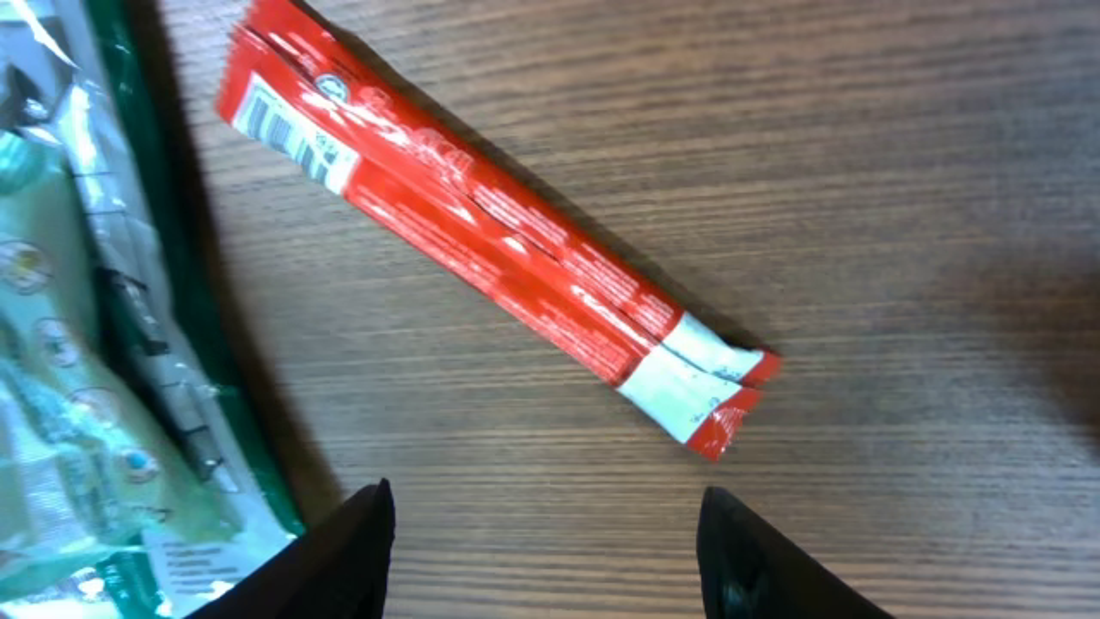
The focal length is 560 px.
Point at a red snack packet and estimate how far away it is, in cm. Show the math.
Position in the image: (306, 102)
Opposite edges: (233, 44), (747, 411)
Span in the image = √((747 - 233)² + (411 - 44)²) = 632 px
Physical span ≈ 15.2 cm
Depth = focal length · physical span / span in the image = 560 · 15.2 / 632 = 13.5 cm
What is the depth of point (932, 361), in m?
0.136
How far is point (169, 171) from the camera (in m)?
0.146
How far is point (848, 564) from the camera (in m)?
0.161
